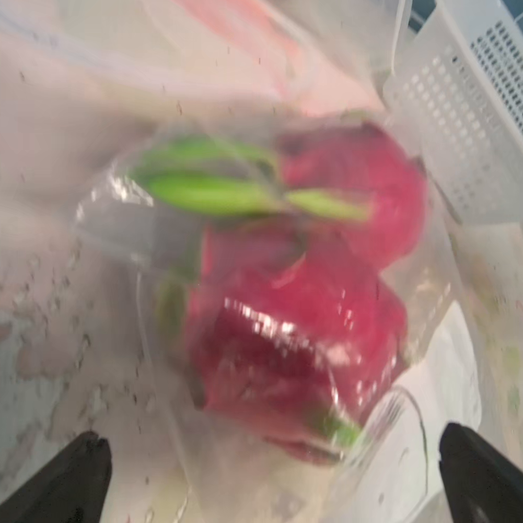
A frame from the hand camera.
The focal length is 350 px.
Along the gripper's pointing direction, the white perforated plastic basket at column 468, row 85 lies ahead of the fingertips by 30.5 centimetres.
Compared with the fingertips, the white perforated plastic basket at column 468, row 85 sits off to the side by 19.0 centimetres right.
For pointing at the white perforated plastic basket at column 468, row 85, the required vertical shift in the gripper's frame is up.
